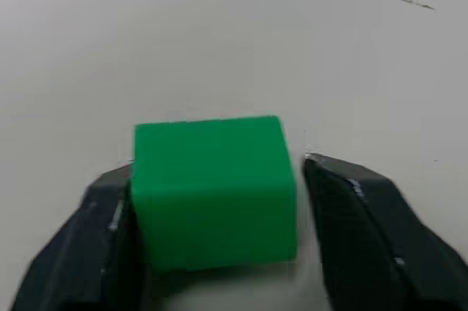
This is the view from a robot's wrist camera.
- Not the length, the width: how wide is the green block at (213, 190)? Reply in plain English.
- The green block at (213, 190) is approximately 30 mm in width.
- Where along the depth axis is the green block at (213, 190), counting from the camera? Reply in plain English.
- The estimated depth of the green block at (213, 190) from the camera is 74 mm.
